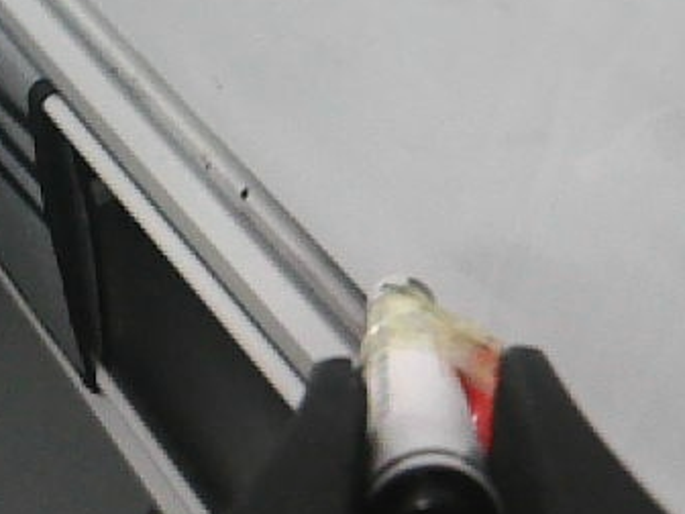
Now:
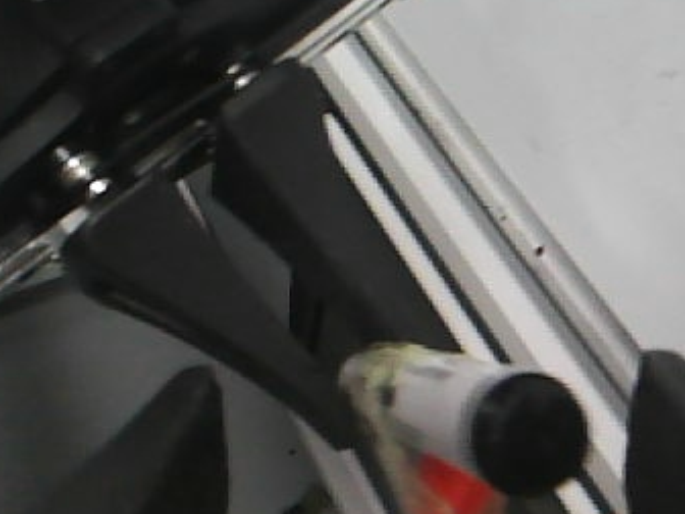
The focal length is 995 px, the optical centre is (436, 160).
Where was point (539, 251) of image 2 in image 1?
[244, 194]
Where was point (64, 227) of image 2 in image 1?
moved
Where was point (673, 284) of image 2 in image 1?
[351, 197]
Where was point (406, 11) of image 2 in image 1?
out of view
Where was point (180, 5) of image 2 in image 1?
moved
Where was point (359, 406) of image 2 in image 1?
on the gripper
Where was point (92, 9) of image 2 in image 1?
out of view
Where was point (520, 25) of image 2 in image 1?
out of view
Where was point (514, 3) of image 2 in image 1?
out of view
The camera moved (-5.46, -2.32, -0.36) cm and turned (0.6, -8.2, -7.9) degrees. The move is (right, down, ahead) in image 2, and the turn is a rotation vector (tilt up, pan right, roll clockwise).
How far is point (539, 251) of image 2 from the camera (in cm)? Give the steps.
Same point in image 1: (244, 194)
Lens distortion: small
With the camera's turn undone = (244, 194) rotated by (-0.6, 8.2, 7.9) degrees = (385, 187)
Parallax in x = 385 - 539 = -154 px
Pixels from centre = 385 - 436 = -51 px
Depth = (focal length * move right - pixels from centre * move ahead) / parallax = (995 * (-5.46) - (-51) * (-0.36)) / (-154) = (-5432.7 - 18.36) / (-154) = -5451.06 / (-154) = 35.4 cm
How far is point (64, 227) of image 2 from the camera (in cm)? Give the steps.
Same point in image 1: it moved, so can't triangulate
Depth by eye ≈ 19.0 cm
